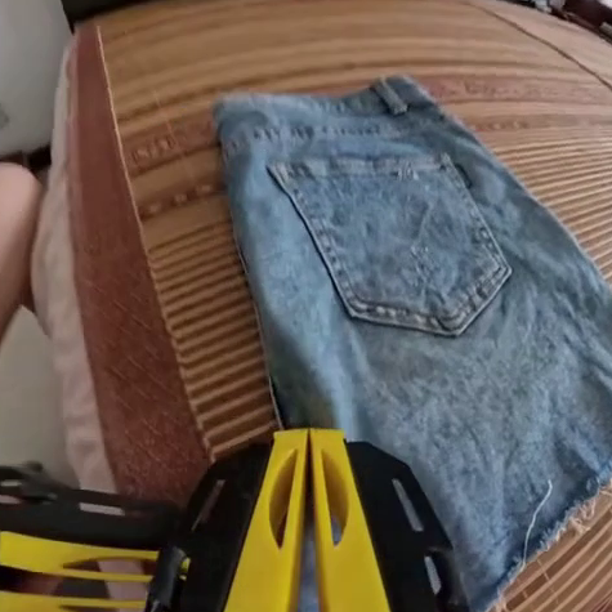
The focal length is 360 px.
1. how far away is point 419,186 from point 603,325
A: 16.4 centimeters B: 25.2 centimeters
B
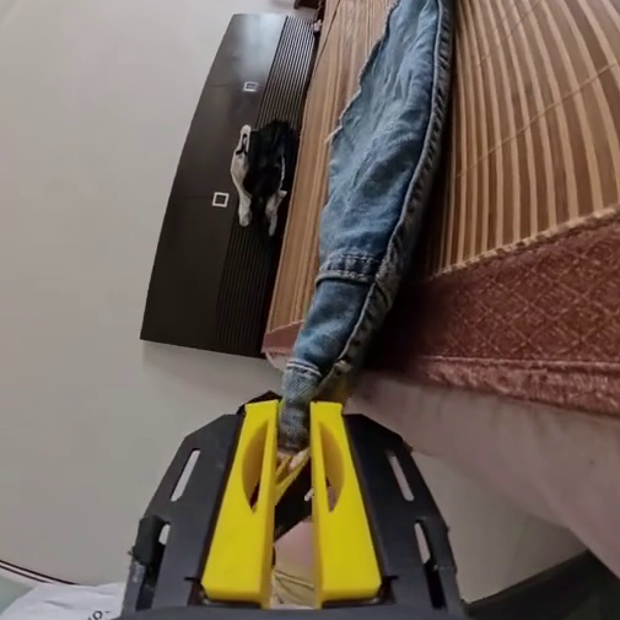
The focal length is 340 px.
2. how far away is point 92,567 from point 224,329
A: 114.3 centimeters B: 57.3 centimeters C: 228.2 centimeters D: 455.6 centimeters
C
